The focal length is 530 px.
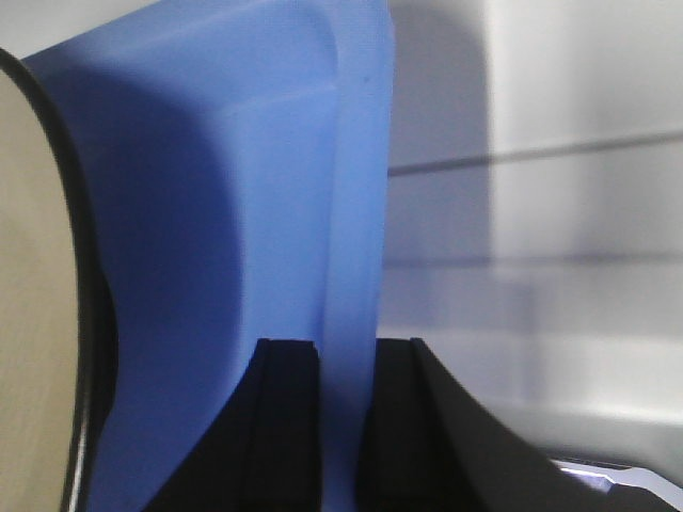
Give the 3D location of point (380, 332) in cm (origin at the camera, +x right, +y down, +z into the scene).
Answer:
(1.6, 3.9, 22.0)

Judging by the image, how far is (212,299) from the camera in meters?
0.19

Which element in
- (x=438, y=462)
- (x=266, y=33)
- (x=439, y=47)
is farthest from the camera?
(x=439, y=47)

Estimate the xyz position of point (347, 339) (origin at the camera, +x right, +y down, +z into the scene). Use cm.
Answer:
(0.1, 1.9, 9.8)

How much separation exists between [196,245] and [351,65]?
10.7cm

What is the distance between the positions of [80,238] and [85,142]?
96 millimetres

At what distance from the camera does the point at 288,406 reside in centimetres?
8.7

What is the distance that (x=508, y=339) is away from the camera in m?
0.19

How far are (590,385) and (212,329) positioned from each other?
132 mm

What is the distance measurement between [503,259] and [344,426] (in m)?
0.12

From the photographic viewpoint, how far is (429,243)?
210mm

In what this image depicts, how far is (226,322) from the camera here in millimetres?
188

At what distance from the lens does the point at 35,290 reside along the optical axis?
0.18 metres

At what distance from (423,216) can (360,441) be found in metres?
0.13

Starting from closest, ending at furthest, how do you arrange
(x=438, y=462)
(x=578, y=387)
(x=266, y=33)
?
(x=438, y=462), (x=266, y=33), (x=578, y=387)

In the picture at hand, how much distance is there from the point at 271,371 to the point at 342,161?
1.78 inches

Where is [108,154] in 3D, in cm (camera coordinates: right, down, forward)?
(-9.2, -3.3, 20.9)

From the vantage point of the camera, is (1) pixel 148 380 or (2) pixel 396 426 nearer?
(2) pixel 396 426

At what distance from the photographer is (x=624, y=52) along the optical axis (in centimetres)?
17.7

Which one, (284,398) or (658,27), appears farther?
(658,27)

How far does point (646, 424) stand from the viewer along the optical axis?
0.17 metres

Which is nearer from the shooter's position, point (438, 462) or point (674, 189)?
point (438, 462)

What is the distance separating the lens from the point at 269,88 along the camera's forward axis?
181mm
